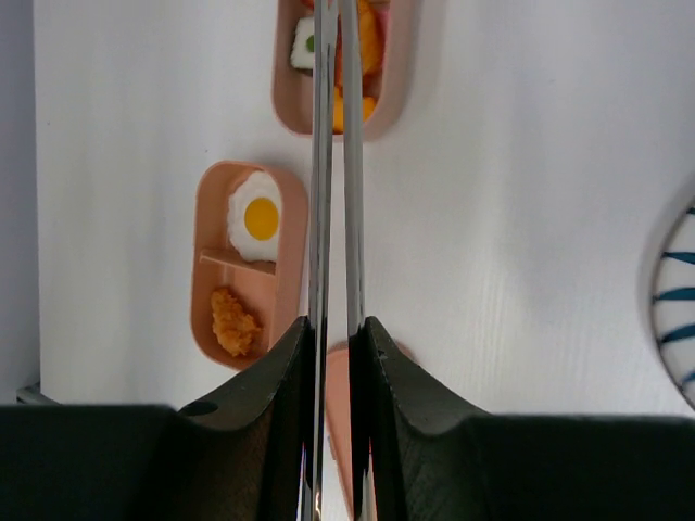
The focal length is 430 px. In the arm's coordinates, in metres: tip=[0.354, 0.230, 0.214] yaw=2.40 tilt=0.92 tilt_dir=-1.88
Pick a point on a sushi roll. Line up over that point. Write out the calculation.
Sushi roll: at (302, 49)
Going straight down, the gripper lands at: (466, 277)
Offset right in the image ~ -0.127 m
Offset up in the image ~ 0.182 m
Image right, in the arm's axes = (cos(yaw), sin(yaw)) = (cos(2.40), sin(2.40)) = (-0.737, 0.675)
Image up, in the arm's axes = (-sin(yaw), cos(yaw)) = (-0.675, -0.737)
Move = offset right * image right + offset up * image up = -0.127 * (-0.737, 0.675) + 0.182 * (-0.675, -0.737) = (-0.029, -0.220) m
Target = tip + move = (0.354, 0.230) + (-0.029, -0.220) = (0.325, 0.010) m
Distance to move = sqrt((-0.029)**2 + (-0.220)**2) = 0.222 m
Lined up to begin with (within 0.02 m)? 0.222 >= 0.02, so no
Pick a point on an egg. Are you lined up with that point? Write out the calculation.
Egg: at (254, 214)
Going straight down, the gripper lands at: (466, 277)
Offset right in the image ~ -0.193 m
Offset up in the image ~ 0.051 m
Image right, in the arm's axes = (cos(yaw), sin(yaw)) = (cos(2.40), sin(2.40)) = (-0.737, 0.675)
Image up, in the arm's axes = (-sin(yaw), cos(yaw)) = (-0.675, -0.737)
Move = offset right * image right + offset up * image up = -0.193 * (-0.737, 0.675) + 0.051 * (-0.675, -0.737) = (0.108, -0.168) m
Target = tip + move = (0.354, 0.230) + (0.108, -0.168) = (0.462, 0.062) m
Distance to move = sqrt(0.108**2 + (-0.168)**2) = 0.200 m
Lined up (within 0.02 m)? 0.200 >= 0.02, so no
